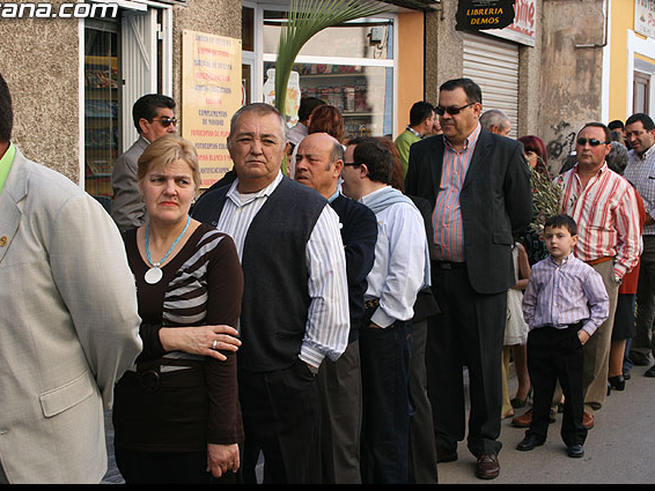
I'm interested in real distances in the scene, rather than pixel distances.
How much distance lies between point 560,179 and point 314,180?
326 cm

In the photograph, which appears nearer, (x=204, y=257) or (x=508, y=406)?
(x=204, y=257)

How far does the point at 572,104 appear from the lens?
1680 centimetres

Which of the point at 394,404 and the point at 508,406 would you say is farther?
the point at 508,406

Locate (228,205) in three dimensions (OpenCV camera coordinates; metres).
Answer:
(-0.42, -0.17, 3.65)

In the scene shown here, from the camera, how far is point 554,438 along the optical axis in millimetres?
6058

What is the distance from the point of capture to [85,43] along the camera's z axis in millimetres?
7578

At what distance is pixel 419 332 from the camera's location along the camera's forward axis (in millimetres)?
4888

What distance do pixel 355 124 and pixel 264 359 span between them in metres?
9.19

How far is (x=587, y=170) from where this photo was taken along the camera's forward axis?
659 centimetres

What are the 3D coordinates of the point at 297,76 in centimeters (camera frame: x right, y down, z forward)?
(-38, -217, 1106)

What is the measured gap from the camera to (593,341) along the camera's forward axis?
650cm

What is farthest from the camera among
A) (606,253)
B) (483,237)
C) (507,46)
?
(507,46)

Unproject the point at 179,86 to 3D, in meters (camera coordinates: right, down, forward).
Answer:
(-1.41, -1.53, 8.22)

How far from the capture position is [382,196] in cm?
456

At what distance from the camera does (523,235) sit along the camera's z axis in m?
6.81

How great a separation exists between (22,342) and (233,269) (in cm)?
88

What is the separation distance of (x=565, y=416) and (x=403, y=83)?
7.94 meters

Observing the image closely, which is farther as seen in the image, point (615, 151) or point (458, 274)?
point (615, 151)

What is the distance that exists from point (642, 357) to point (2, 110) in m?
7.35

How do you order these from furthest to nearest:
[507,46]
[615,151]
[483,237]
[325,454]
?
[507,46] → [615,151] → [483,237] → [325,454]

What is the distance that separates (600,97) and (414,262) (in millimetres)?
13773

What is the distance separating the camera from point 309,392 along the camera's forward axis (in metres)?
3.52
